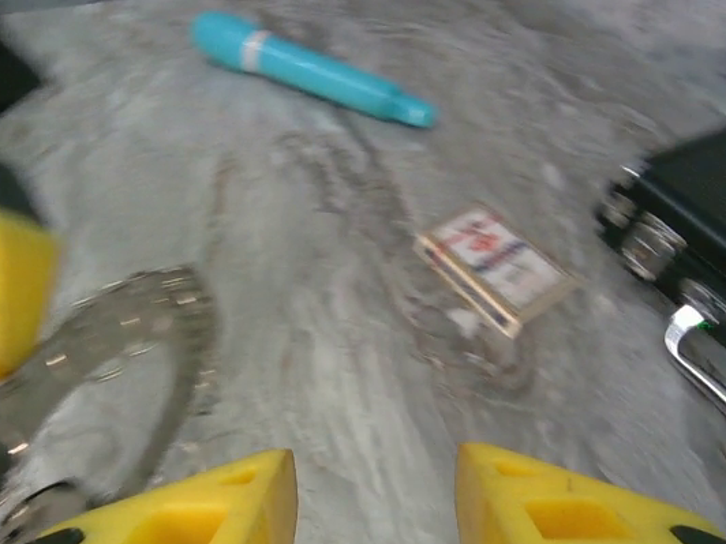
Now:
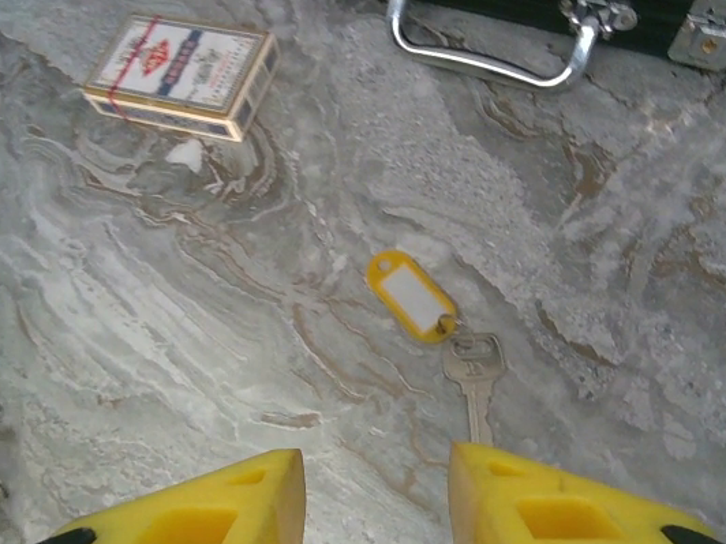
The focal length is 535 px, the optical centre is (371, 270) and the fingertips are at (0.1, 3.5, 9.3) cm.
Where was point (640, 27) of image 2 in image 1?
out of view
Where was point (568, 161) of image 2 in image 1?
out of view
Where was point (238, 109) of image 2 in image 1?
[527, 317]
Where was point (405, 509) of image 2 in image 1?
out of view
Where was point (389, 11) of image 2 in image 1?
[672, 320]
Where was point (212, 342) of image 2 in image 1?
[415, 474]
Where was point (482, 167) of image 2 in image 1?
[698, 488]
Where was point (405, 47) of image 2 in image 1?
[672, 351]
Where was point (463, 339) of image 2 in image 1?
out of view
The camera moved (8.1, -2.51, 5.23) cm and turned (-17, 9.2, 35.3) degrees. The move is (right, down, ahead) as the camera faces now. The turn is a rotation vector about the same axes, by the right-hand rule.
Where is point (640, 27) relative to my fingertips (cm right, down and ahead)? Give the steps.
Same point in image 1: out of view, so can't triangulate
Depth ≈ 24.7 cm
Right of the camera ≈ 12.6 cm
Down from the camera ≈ -11.4 cm
From the fingertips = (right, down, depth) - fingertips = (12.6, -11.4, 24.7) - (0.1, 3.5, 9.3) = (12.5, -14.9, 15.4) cm
Between the fingers? no
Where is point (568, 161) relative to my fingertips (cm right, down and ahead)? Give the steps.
Same point in image 1: out of view, so can't triangulate
Depth ≈ 25.0 cm
Right of the camera = (x - centre x) · depth / focal length = (568 - 371) · 25.0 / 535 = 9.2 cm
Down from the camera = (y - centre y) · depth / focal length = (161 - 270) · 25.0 / 535 = -5.1 cm
From the fingertips = (right, down, depth) - fingertips = (9.2, -5.1, 25.0) - (0.1, 3.5, 9.3) = (9.1, -8.6, 15.7) cm
Between the fingers? no
